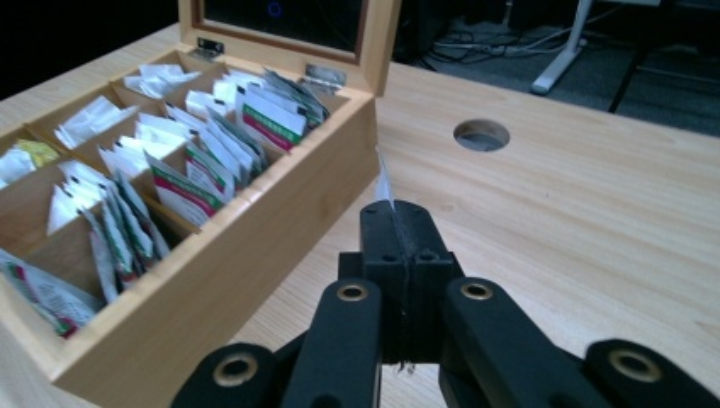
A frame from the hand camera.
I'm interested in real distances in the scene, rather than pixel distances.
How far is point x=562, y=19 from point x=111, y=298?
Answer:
Roughly 232.1 cm
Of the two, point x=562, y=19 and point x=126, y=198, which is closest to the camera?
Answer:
Point x=126, y=198
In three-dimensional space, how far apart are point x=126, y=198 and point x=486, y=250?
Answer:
Roughly 21.7 cm
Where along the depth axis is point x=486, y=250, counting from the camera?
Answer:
Roughly 25.0 cm
